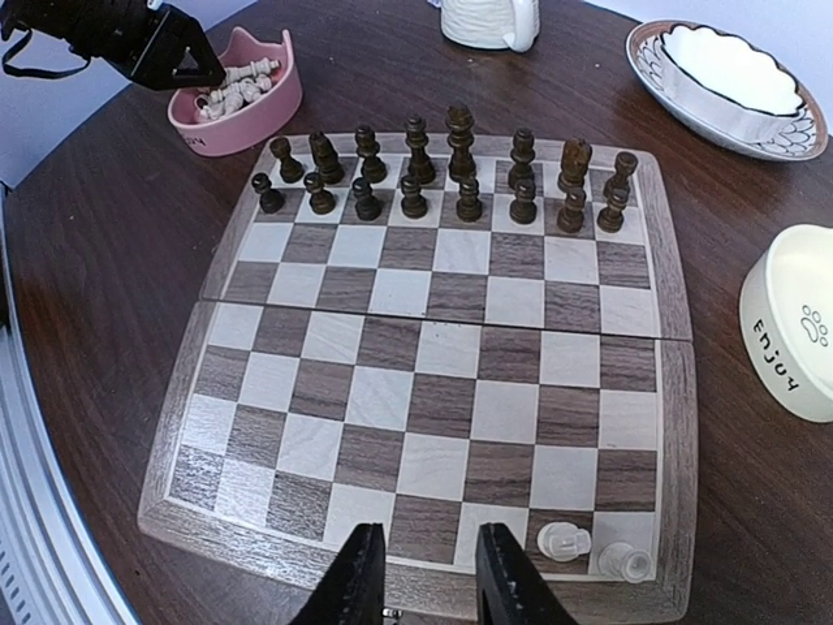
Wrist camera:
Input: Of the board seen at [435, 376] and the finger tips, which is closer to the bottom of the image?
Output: The finger tips are closer to the bottom edge than the board seen at [435, 376].
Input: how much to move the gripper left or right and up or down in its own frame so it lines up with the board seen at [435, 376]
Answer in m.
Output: The sideways and vertical offset from the gripper's axis to the board seen at [435, 376] is 0.004 m to the right and 0.029 m down.
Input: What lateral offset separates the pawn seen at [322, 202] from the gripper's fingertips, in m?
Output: The left-right offset of the pawn seen at [322, 202] with respect to the end effector is 0.064 m to the left.
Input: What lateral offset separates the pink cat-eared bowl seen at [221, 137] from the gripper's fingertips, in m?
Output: The left-right offset of the pink cat-eared bowl seen at [221, 137] with respect to the end effector is 0.172 m to the left.
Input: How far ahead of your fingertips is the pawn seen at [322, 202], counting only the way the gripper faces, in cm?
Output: The approach depth from the fingertips to the pawn seen at [322, 202] is about 20.4 cm.
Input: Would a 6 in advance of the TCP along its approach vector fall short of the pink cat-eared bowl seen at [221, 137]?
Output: Yes.
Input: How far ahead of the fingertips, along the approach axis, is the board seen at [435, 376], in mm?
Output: Along where the gripper points, the separation between its tips and the board seen at [435, 376] is 120 mm.
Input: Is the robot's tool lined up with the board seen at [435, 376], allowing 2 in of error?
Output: Yes.
